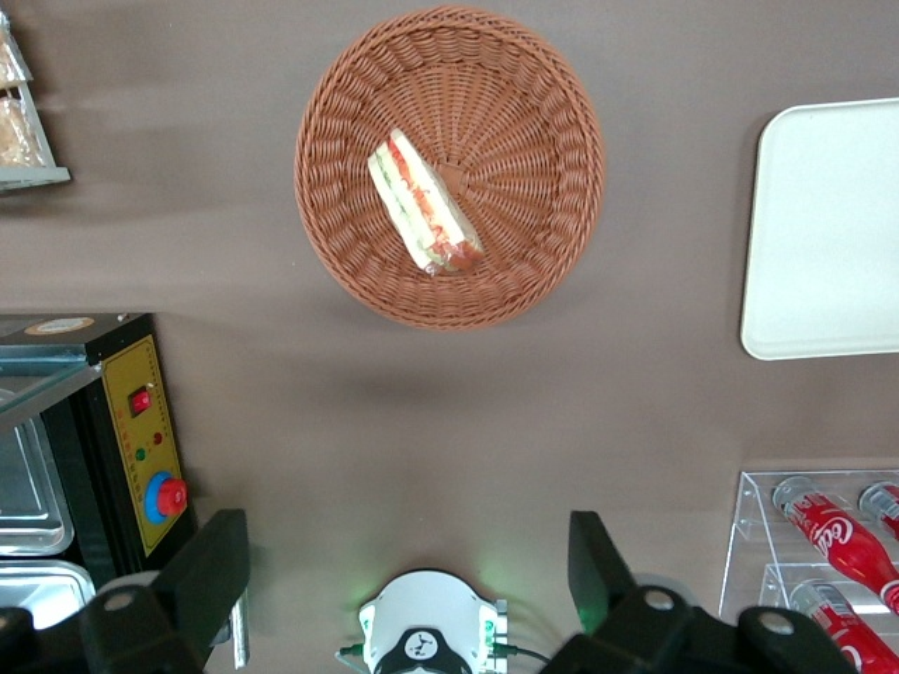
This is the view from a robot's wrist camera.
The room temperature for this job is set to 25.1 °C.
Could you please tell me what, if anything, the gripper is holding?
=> Nothing that can be seen
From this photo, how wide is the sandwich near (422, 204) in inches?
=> I'd say 2.2 inches.
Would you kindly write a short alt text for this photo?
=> Robot's view of a wrapped sandwich in a wicker basket, with a white tray and bottles nearby.
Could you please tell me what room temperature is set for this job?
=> 25.1 °C
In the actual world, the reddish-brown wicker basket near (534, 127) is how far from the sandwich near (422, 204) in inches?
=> My estimate is 5.9 inches.
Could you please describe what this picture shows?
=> A grey-brown surface holds a round wicker basket with a wrapped sandwich in it, a white tray, a clear rack of red-labelled bottles and a black machine with a yellow control panel, with black robot parts along the bottom edge.
